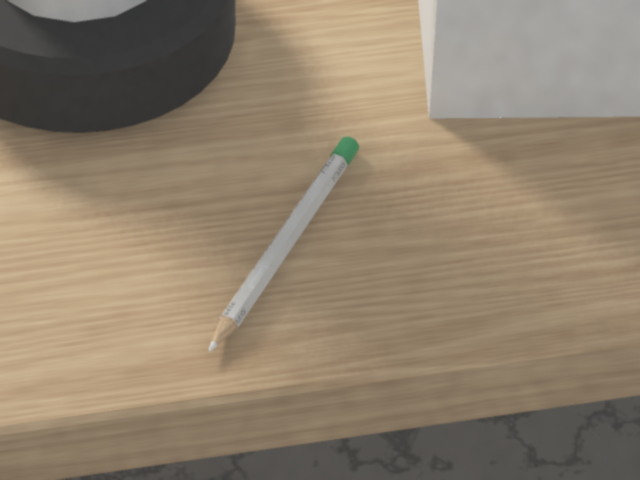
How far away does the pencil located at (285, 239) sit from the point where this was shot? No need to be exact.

800 mm

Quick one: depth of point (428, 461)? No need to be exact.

1731 mm

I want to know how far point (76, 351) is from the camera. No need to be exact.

774 mm

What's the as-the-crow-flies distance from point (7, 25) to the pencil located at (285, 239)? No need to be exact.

123 mm

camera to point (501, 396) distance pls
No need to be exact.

788 mm

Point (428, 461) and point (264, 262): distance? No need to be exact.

955 mm

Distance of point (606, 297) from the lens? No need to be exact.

794 mm

